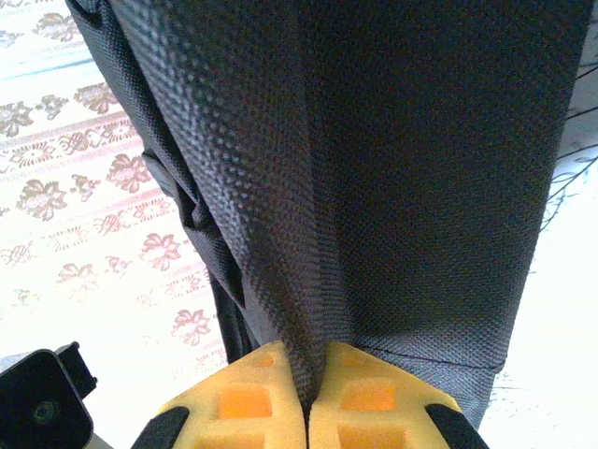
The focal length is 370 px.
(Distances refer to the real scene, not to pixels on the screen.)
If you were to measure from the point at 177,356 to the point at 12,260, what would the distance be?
0.30 metres

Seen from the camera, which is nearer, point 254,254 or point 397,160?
point 254,254

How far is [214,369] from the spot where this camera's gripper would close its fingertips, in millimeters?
612

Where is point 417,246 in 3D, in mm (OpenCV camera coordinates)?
(29, 6, 93)

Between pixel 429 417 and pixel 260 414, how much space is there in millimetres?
30

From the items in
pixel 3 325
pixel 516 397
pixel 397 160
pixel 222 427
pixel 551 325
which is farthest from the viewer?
pixel 3 325

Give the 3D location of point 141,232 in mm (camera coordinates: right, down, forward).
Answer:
(-271, 14, 614)

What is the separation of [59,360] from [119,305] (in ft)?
1.69

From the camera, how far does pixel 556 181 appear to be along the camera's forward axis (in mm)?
106

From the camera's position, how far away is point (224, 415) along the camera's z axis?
65 mm

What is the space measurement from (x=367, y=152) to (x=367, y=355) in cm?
4.6

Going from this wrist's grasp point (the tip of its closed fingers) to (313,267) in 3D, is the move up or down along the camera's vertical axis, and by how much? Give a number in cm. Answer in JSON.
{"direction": "up", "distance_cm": 2.7}

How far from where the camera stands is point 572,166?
0.330 feet

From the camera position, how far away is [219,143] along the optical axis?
53mm

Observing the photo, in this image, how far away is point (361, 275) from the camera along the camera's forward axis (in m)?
0.10

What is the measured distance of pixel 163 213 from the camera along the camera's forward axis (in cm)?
62.6

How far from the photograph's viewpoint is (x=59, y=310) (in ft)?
1.88

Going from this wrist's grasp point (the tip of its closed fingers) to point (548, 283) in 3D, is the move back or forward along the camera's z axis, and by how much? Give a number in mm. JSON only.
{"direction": "forward", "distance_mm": 29}

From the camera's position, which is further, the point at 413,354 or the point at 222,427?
the point at 413,354

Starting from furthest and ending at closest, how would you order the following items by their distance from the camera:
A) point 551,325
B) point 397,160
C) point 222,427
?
point 551,325
point 397,160
point 222,427

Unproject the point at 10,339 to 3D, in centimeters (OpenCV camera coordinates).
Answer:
(-44.6, 17.6, 55.3)

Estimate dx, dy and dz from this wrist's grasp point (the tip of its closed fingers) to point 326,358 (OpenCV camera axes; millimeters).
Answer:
(4, -6, -13)

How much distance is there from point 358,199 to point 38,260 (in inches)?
25.38

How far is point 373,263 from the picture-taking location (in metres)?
0.09

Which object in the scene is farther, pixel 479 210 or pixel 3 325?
pixel 3 325

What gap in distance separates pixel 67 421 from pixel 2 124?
0.61 meters

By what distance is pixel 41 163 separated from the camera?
573 mm
